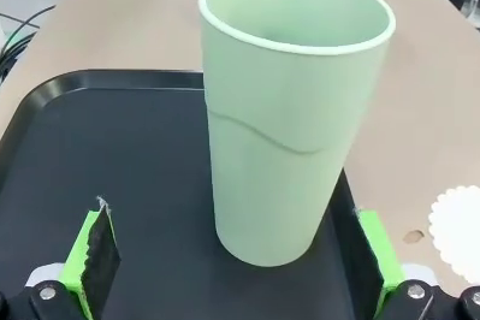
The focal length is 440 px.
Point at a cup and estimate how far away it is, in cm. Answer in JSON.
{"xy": [277, 124], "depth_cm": 17.4}
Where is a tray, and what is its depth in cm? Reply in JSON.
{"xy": [119, 136], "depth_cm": 34.1}
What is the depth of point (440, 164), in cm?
32.9
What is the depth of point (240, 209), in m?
0.22
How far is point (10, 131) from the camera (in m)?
0.32
